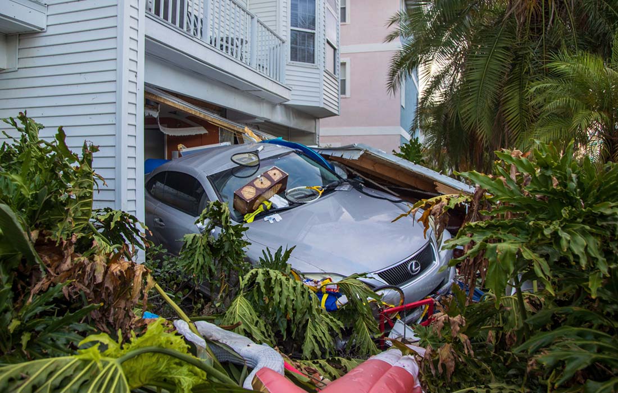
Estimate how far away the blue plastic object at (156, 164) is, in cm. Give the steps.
Opposite edges: (144, 173), (167, 159)
Actual size ≈ 40.8 cm
Size in pixels = √((167 - 144)² + (173 - 159)²) = 27 px
Focal length ≈ 440 px
Distance from the camera = focal length · actual size / size in pixels = 440 · 40.8 / 27 = 664.9 cm
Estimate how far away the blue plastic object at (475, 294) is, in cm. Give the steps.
Opposite edges: (457, 280), (479, 301)
Actual size ≈ 29.9 cm
Size in pixels = √((479 - 457)² + (301 - 280)²) = 30 px
Distance from the camera = focal length · actual size / size in pixels = 440 · 29.9 / 30 = 438.5 cm
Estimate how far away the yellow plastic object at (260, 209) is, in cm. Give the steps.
Opposite edges: (244, 221), (271, 201)
Actual size ≈ 35.3 cm
Size in pixels = √((271 - 244)² + (221 - 201)²) = 34 px
Distance from the camera = focal length · actual size / size in pixels = 440 · 35.3 / 34 = 456.8 cm
